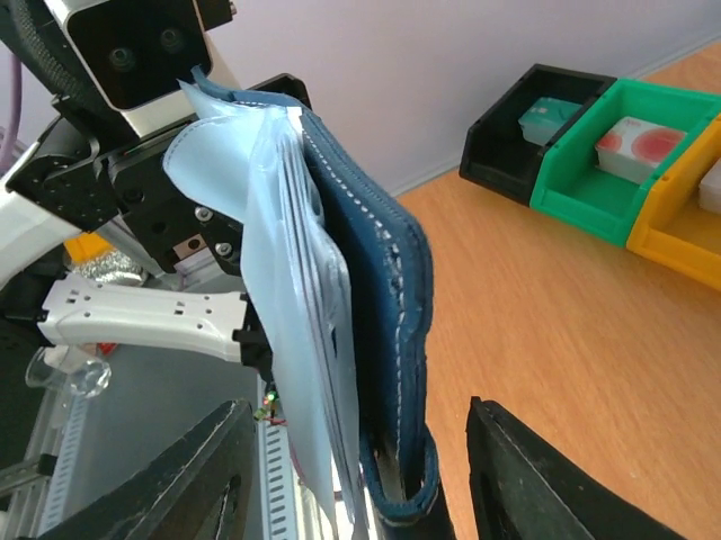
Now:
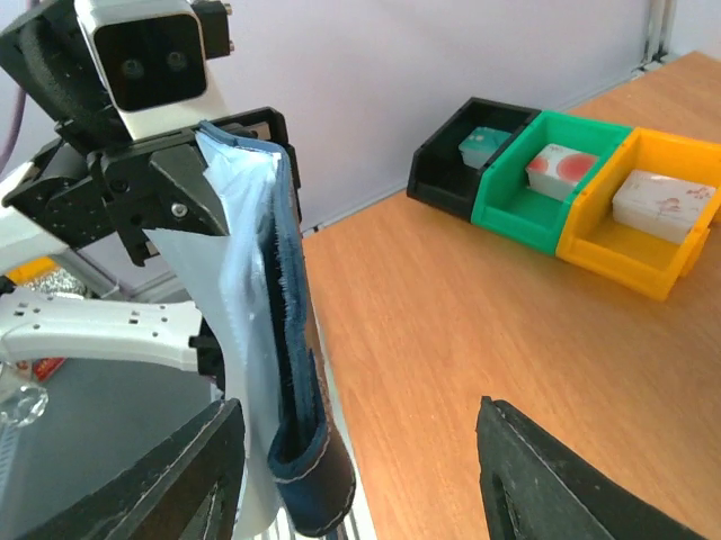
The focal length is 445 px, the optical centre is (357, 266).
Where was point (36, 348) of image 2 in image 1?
[89, 334]
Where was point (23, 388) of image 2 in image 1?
[88, 362]
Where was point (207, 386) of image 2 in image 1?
[255, 375]
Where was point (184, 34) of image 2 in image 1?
moved
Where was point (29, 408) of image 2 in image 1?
[95, 381]
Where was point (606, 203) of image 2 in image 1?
[692, 187]
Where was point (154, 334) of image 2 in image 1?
[199, 326]
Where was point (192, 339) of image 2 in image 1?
[235, 332]
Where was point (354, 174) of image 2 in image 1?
[403, 152]
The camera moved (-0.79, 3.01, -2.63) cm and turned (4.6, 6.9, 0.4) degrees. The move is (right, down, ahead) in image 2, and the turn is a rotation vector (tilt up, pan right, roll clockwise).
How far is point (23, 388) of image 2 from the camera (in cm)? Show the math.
In image 1: (88, 362)
Lens distortion: small
Corrected for the turn = (88, 362) rotated by (-4.6, -6.9, -0.4) degrees = (2, 413)
Parallax in y = 413 − 388 = 25 px
Pixels from centre = 413 − 266 = 147 px
Depth = (focal length × move down − pixels from centre × move ahead) / parallax = (445 × 3.01 − 147 × (-2.63)) / 25 = (1339.45 − (-386.61)) / 25 = 1726.06 / 25 = 69.0 cm
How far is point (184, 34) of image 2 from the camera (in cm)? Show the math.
In image 1: it moved, so can't triangulate
Depth by eye ≈ 18.2 cm
